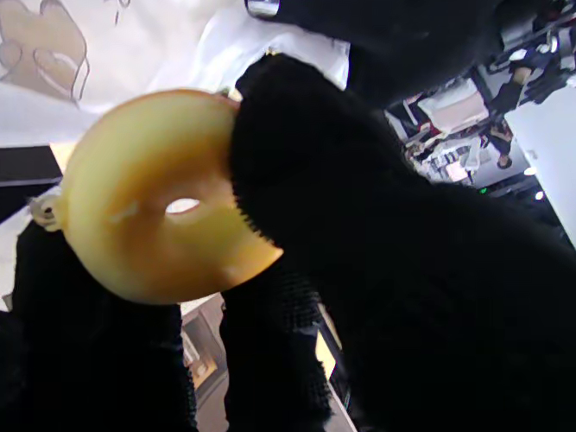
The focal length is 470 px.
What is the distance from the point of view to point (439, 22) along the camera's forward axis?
0.24m

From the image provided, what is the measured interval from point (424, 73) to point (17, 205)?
0.738 ft

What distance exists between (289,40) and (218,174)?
169mm

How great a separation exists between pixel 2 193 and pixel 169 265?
204 millimetres

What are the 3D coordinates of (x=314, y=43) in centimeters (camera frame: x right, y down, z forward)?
(1.1, -8.3, 24.4)

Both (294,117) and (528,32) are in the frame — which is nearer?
(294,117)

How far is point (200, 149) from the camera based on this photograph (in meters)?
0.09

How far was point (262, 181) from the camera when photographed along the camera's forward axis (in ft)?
0.24

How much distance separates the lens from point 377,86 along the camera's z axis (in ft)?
0.86

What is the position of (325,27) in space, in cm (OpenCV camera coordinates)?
(1.5, -8.8, 23.6)

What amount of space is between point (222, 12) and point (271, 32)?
0.03 metres

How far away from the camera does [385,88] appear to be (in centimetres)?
26.4

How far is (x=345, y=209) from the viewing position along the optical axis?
67 millimetres

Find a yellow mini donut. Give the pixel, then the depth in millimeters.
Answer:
(155, 198), 88 millimeters

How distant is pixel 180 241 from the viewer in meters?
0.10

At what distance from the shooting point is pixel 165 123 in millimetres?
85
